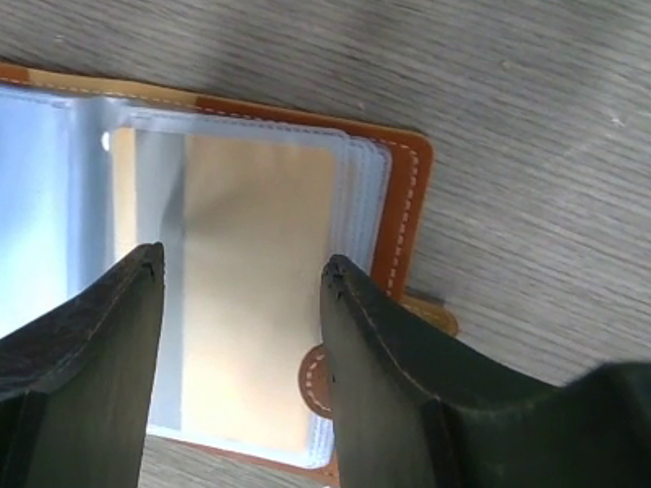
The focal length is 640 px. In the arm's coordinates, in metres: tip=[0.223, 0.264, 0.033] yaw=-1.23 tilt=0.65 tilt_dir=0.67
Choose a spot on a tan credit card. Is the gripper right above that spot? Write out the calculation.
Tan credit card: at (257, 208)
Where the gripper would land: (251, 249)
Gap right in the image ≈ 0.002 m
Gap up in the image ≈ 0.011 m
Image right, in the arm's axes = (cos(yaw), sin(yaw)) = (cos(-1.23), sin(-1.23)) = (0.334, -0.942)
Image up, in the arm's axes = (-sin(yaw), cos(yaw)) = (0.942, 0.334)
Move = gap right · image right + gap up · image up = 0.002 · (0.334, -0.942) + 0.011 · (0.942, 0.334) = (0.011, 0.002) m
Goal = tip + move = (0.223, 0.264) + (0.011, 0.002) = (0.234, 0.266) m
Length of the move = √(0.011² + 0.002²) = 0.011 m
Lined up (within 0.02 m)? 0.011 < 0.02, so yes
